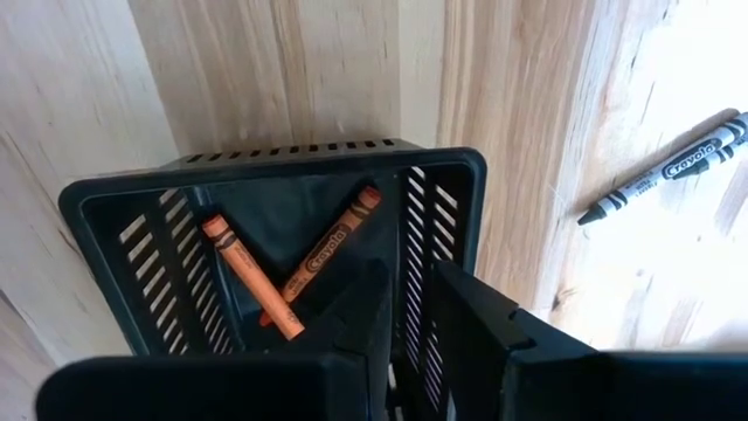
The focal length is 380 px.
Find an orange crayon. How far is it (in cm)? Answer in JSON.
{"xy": [365, 204], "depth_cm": 16.1}
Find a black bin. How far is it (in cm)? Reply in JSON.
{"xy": [282, 191], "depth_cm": 15.8}
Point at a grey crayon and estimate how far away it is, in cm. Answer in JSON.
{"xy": [681, 164], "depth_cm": 18.2}
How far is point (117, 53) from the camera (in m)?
0.127
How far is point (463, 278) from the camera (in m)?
0.092
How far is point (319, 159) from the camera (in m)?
0.102
